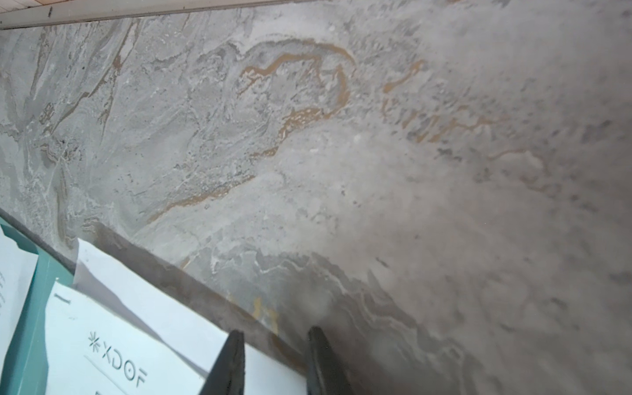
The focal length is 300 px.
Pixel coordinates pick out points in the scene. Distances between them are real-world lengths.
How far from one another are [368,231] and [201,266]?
7.4cm

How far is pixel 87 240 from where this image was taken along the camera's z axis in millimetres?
162

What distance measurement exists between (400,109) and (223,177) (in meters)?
0.074

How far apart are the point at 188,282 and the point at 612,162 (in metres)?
0.140

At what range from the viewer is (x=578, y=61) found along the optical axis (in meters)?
0.082

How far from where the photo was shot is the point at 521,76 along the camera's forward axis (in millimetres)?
86

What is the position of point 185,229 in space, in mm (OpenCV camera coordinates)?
(-61, 14, 130)

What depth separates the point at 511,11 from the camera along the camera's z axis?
0.089 meters

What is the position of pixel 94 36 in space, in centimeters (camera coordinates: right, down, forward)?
(-15.8, -10.8, 18.4)

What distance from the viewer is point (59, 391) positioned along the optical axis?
5.96 inches

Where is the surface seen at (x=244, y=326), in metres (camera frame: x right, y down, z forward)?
(-0.028, 0.046, 0.113)

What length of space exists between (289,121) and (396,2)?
0.172ft

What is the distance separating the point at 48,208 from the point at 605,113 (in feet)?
0.921

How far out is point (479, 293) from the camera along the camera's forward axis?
0.086 m

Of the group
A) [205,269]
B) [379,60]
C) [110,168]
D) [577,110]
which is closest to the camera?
[577,110]

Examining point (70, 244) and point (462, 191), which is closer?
point (462, 191)

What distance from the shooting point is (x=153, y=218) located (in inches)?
5.50

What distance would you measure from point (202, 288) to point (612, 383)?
0.398ft

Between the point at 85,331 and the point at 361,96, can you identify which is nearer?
the point at 361,96

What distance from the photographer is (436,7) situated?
96 mm

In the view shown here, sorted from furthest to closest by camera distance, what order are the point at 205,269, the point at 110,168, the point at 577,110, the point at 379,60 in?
1. the point at 110,168
2. the point at 205,269
3. the point at 379,60
4. the point at 577,110

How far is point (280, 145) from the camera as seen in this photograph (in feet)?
0.375

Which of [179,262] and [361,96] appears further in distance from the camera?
[179,262]
